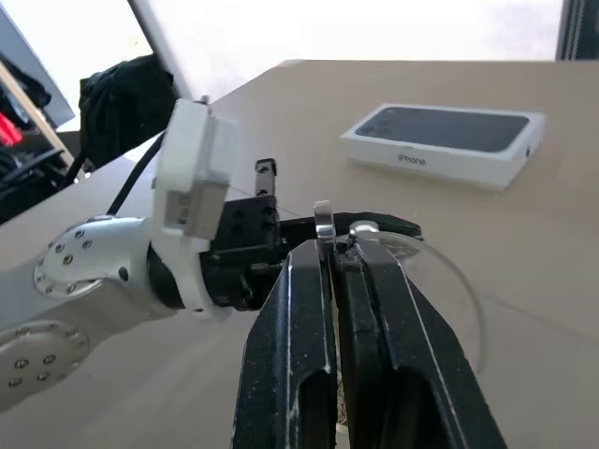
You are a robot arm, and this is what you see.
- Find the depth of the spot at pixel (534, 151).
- approx. 33.6 centimeters
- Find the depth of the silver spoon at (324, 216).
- approx. 9.1 centimeters
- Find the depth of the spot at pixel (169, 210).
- approx. 15.8 centimeters
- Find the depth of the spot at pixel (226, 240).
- approx. 18.9 centimeters
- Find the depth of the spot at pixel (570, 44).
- approx. 58.0 centimeters
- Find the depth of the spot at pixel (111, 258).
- approx. 19.4 centimeters
